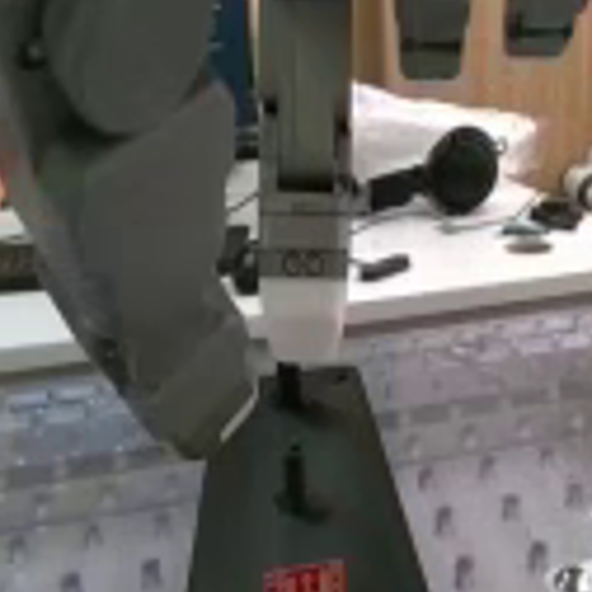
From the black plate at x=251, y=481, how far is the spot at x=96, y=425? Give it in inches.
That's roughly 4.4 inches.
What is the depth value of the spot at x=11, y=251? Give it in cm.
I'd say 94.0 centimetres.
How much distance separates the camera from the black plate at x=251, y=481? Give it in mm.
Maybe 244 millimetres.
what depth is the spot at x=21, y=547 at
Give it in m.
0.245 metres or so.
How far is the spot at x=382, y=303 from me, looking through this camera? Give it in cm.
Approximately 67.0 centimetres.
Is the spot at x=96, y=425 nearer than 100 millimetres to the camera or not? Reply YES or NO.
NO
